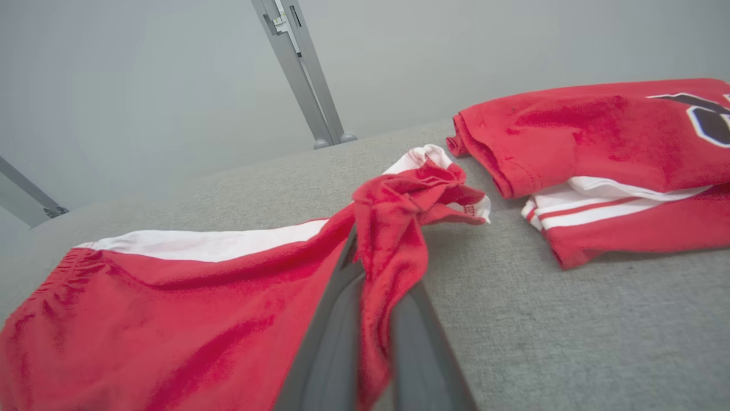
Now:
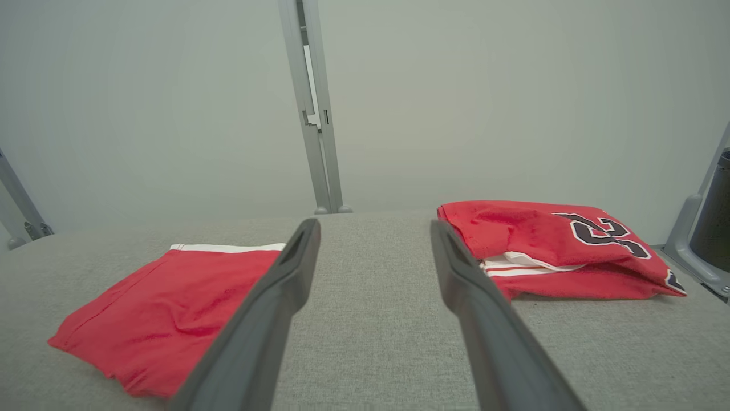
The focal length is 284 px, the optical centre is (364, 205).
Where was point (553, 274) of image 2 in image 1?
[659, 209]
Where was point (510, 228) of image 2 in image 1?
[575, 134]
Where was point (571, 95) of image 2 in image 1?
out of view
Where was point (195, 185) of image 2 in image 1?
[177, 139]
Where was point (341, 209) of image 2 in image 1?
[343, 138]
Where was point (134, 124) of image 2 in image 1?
[87, 82]
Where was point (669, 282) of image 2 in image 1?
out of view
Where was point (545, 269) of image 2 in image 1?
[645, 201]
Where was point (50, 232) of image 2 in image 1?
[67, 212]
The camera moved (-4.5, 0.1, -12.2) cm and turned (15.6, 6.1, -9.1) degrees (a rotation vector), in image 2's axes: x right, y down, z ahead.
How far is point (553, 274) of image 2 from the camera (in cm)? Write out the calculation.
Match in image 1: (659, 209)
Lens distortion: too large to triangulate
Estimated depth ≈ 28.4 cm
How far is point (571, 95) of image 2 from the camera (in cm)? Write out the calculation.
Match in image 1: out of view, so can't triangulate
Estimated depth ≈ 62.9 cm
